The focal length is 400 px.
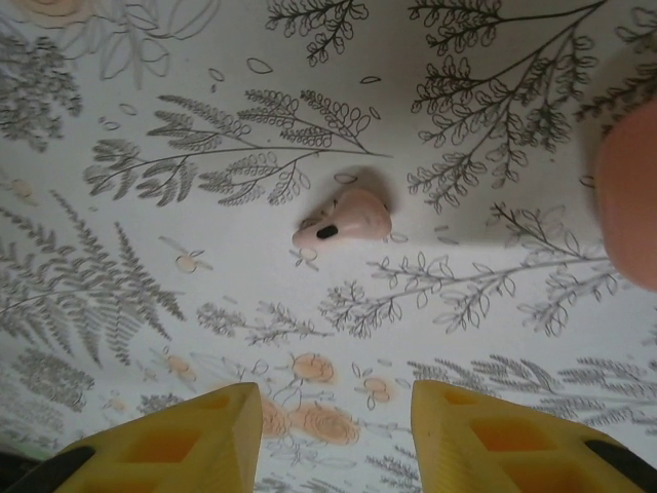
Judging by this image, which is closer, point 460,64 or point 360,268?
point 460,64

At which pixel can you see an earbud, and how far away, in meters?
(345,219), 0.106 meters

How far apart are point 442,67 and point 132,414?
0.252 m

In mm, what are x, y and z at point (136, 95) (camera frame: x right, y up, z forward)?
(-58, 45, 119)

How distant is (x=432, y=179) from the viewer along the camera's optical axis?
4.19 inches

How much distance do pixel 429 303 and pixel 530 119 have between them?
6.2 centimetres

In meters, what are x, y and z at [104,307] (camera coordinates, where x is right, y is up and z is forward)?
(-0.106, -0.029, 0.185)

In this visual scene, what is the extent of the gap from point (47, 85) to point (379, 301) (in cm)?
12.7

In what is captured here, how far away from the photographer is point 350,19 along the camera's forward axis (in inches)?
3.59

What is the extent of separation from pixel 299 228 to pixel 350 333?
0.149 ft

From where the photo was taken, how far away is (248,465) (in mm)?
82

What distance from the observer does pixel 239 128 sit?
0.115 meters

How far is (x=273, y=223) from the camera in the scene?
13.0 centimetres

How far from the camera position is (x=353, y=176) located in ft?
0.369

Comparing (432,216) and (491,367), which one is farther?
(491,367)

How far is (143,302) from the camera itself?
0.572 ft

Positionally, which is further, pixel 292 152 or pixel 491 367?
pixel 491 367

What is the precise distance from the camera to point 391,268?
12.6 centimetres
